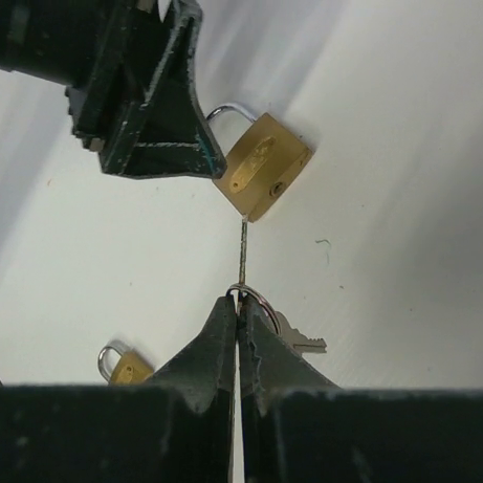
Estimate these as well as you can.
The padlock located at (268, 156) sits 7.6 inches from the gripper's fingertips.
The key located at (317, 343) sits 6.1 inches from the gripper's fingertips.
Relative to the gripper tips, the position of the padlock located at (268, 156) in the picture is higher.
